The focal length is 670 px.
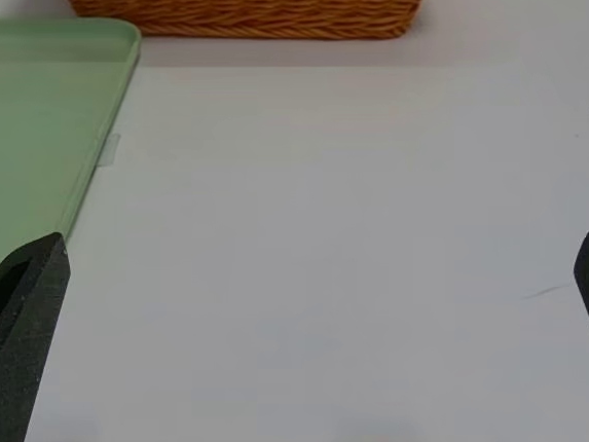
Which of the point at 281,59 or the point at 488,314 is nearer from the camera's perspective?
the point at 488,314

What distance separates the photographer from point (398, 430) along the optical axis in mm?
217

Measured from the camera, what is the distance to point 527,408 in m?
0.226

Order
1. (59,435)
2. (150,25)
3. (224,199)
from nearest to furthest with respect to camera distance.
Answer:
(59,435) < (224,199) < (150,25)

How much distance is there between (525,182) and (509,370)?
0.127 metres

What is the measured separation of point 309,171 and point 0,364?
26.2cm

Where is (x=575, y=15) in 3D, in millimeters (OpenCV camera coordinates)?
(205, -149, 512)

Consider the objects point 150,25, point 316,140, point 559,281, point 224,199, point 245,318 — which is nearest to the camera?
point 245,318

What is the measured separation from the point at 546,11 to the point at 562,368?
0.358 meters

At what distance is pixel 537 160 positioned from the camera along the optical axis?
353mm

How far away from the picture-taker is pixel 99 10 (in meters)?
0.457

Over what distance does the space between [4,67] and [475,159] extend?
29.1cm

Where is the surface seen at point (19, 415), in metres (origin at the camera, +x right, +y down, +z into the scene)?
(-0.040, 0.028, 0.092)

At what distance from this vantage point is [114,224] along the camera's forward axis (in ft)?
0.986

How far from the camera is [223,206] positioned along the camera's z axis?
31.5 cm

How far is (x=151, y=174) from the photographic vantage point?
33.4 centimetres

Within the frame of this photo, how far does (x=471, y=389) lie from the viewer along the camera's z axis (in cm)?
23.2

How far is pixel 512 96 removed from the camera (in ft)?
1.343

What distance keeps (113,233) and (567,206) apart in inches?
8.32

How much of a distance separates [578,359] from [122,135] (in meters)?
0.249

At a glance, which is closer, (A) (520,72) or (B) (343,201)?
(B) (343,201)

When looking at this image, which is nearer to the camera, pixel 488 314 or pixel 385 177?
pixel 488 314

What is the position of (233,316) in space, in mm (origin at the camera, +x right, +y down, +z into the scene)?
(-24, 37, 257)
